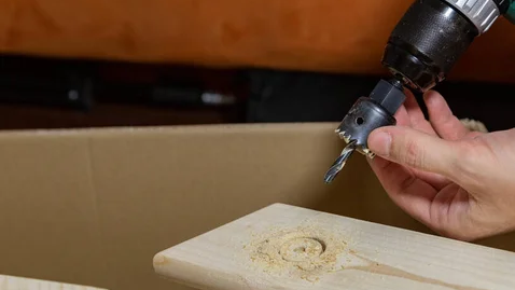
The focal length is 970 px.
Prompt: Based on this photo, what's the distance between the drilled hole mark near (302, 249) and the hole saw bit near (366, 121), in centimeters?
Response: 11.1

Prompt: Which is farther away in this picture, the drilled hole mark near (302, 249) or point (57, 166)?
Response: point (57, 166)

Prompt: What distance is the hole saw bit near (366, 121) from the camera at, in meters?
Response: 0.694

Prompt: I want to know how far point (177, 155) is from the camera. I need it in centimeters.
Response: 84.0

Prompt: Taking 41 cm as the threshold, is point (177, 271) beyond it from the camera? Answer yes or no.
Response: Yes.

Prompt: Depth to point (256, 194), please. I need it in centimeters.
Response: 87.1

